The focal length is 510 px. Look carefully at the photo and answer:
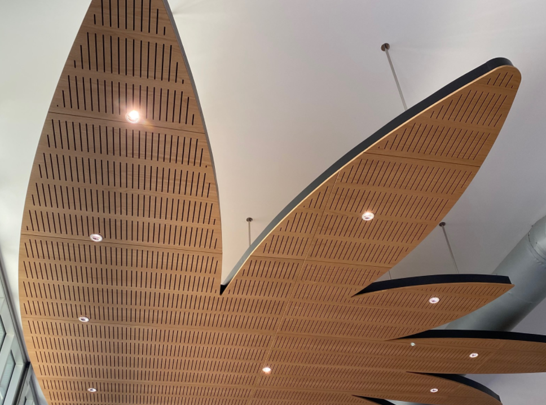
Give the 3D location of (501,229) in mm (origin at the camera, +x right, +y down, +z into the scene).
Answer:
(3461, 411, 7703)

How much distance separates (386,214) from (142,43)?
3.07 metres

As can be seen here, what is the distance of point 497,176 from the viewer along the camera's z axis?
22.9ft

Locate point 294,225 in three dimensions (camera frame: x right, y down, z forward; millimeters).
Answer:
(232, 254, 5564)

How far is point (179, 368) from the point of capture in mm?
7541

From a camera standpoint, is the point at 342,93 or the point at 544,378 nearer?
the point at 342,93

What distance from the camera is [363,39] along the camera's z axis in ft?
18.7

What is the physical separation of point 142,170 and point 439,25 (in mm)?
3536

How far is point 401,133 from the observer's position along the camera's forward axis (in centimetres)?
475

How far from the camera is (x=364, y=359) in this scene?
7.73 metres

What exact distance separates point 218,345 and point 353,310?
2017mm

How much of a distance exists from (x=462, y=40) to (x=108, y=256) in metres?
4.69

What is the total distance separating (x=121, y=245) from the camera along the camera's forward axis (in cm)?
568

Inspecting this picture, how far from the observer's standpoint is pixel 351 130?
21.4ft

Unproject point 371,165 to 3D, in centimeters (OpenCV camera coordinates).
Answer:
(98, -36, 504)

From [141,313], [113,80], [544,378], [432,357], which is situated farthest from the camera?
[544,378]

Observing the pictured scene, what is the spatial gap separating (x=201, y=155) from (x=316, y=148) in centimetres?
223

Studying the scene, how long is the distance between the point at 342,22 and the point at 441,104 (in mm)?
1649

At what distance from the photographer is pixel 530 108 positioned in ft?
20.1

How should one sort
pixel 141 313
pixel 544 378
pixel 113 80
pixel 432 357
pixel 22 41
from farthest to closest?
pixel 544 378
pixel 432 357
pixel 141 313
pixel 22 41
pixel 113 80

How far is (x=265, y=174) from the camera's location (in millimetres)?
6947

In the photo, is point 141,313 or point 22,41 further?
point 141,313

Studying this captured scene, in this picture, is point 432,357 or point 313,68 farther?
point 432,357
